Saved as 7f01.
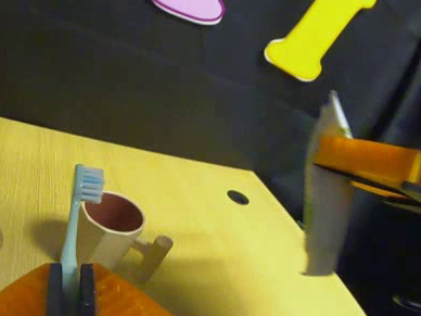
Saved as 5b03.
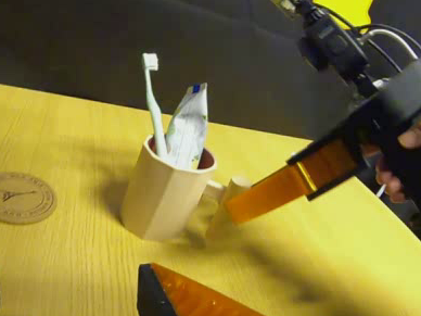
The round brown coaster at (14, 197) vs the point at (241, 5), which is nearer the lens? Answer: round brown coaster at (14, 197)
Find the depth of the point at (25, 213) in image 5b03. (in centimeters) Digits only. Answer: 30.0
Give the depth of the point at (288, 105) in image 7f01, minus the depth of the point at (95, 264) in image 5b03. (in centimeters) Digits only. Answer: 51.6
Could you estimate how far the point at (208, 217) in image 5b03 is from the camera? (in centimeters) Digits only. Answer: 41.6
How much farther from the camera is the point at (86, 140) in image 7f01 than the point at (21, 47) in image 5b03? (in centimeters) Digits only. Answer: 17.4
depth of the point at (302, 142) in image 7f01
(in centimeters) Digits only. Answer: 90.8
